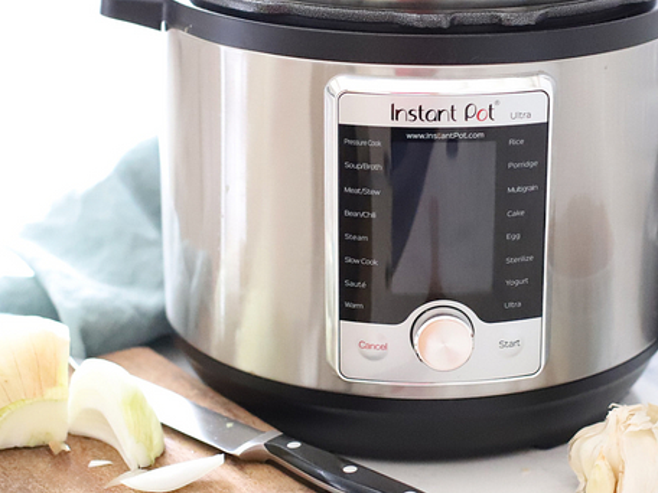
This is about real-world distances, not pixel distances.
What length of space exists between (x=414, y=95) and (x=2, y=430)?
31 centimetres

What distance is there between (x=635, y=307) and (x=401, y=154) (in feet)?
0.64

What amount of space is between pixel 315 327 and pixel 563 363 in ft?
0.49

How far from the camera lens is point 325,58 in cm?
66

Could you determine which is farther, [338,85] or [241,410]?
[241,410]

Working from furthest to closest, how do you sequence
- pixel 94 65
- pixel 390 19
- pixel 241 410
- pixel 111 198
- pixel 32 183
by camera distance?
pixel 94 65, pixel 32 183, pixel 111 198, pixel 241 410, pixel 390 19

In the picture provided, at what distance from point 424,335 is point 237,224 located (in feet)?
0.43

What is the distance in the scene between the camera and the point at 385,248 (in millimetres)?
684

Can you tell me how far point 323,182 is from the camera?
2.24 ft

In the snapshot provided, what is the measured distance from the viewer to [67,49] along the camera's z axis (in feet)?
5.59

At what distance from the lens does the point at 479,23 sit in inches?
25.6

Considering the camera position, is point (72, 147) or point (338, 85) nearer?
point (338, 85)

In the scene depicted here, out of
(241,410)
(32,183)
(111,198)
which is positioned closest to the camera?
(241,410)

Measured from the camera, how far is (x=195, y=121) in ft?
2.42

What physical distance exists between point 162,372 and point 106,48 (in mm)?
953

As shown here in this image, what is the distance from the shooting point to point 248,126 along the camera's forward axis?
27.6 inches

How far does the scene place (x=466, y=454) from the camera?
0.75 metres

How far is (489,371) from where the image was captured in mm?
705

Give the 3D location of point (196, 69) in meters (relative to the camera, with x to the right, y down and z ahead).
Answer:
(-0.08, -0.10, 0.73)

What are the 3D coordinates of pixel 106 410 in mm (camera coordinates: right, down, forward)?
(-130, 95, 724)

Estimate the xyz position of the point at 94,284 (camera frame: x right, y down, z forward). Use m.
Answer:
(-0.17, 0.03, 0.90)

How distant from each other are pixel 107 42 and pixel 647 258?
1.13 m

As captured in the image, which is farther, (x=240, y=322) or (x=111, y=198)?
(x=111, y=198)
